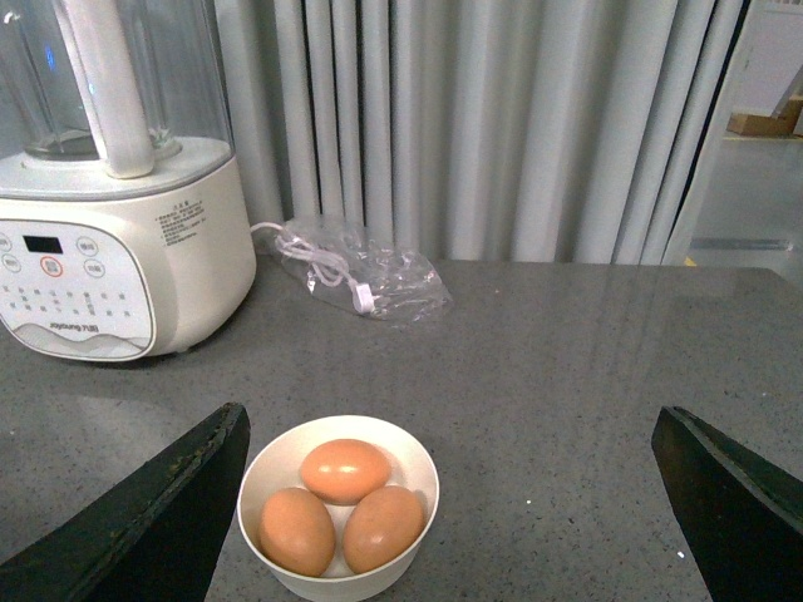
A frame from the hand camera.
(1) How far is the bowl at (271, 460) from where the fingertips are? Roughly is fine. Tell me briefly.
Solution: Approximately 10 in.
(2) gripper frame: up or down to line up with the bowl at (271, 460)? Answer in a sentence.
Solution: Move the gripper down.
